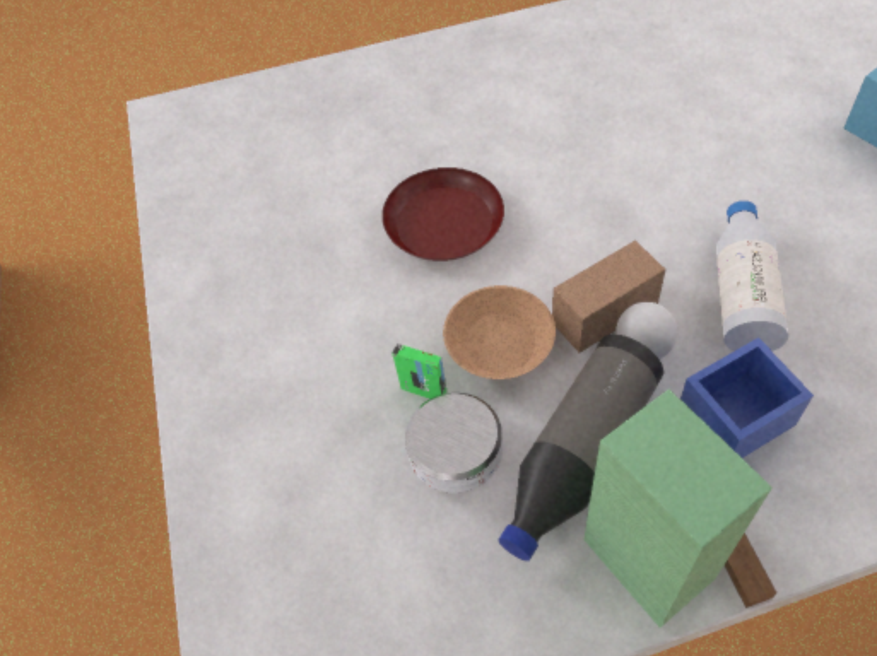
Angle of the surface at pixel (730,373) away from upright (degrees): 1
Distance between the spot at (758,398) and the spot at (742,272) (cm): 12.0
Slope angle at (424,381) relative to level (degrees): 90
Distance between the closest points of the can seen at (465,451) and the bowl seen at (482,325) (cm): 2.1
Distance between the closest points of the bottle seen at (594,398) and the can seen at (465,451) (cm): 2.3
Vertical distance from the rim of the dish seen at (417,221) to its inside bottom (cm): 1.8
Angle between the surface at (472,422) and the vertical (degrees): 90
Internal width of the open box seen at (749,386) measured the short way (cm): 5.5
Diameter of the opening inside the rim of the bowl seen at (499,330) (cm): 10.2
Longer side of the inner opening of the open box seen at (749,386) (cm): 6.7
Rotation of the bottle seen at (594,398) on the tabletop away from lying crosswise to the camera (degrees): 56
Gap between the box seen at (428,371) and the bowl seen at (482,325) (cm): 1.8
